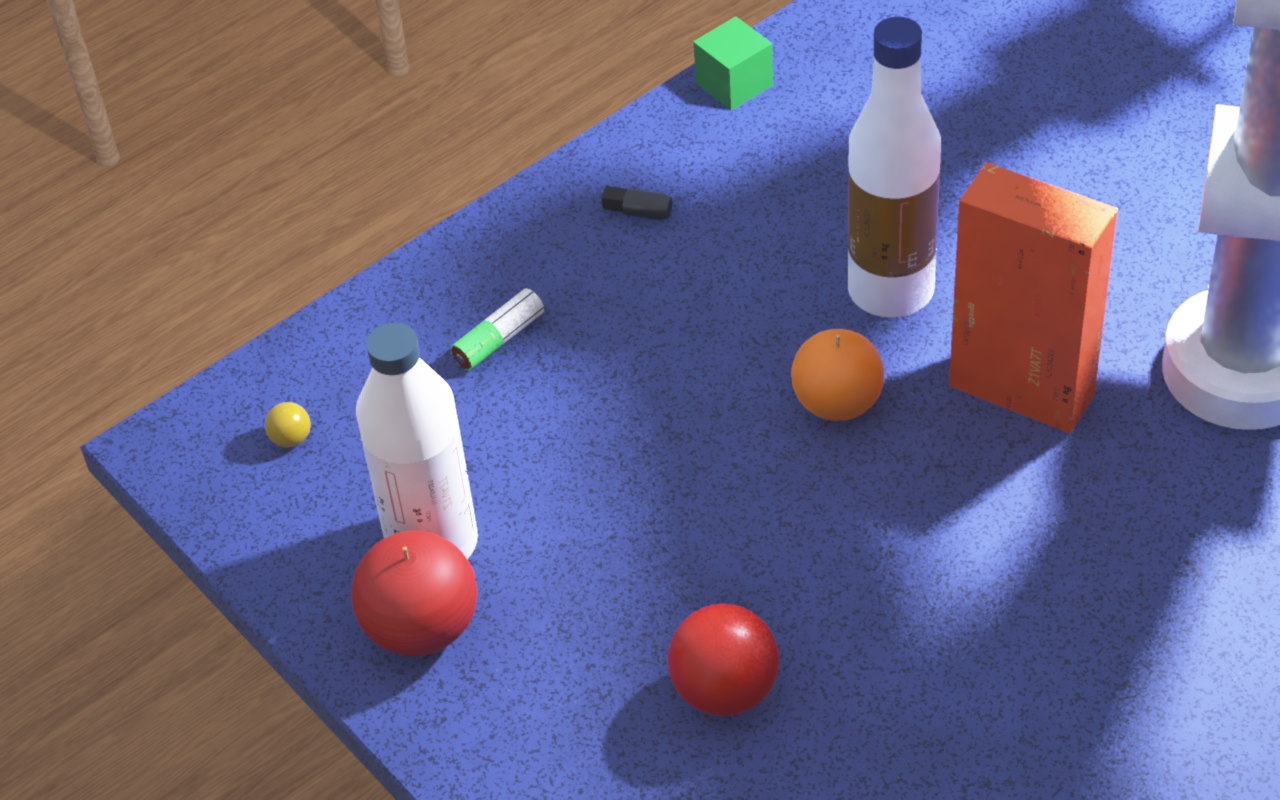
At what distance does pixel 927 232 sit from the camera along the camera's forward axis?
1.648m

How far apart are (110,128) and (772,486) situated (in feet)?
5.375

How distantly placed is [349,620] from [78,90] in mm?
1566

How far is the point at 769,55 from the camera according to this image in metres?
1.833

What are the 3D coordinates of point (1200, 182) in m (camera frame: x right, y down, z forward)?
(0.400, -0.155, 1.765)

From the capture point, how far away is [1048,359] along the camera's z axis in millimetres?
1582

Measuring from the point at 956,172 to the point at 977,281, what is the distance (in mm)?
239

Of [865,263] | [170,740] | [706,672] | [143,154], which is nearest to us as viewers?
[706,672]

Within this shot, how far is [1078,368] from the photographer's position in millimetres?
1573

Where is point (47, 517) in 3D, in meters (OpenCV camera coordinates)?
(-0.646, 0.128, 2.695)

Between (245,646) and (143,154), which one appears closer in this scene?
(245,646)

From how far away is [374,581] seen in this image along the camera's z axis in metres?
1.496

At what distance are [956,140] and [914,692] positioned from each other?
48.4 cm

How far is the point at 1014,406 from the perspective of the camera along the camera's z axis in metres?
1.633

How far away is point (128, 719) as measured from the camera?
8.258 ft

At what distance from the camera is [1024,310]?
5.121 feet

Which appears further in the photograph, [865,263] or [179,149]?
[179,149]

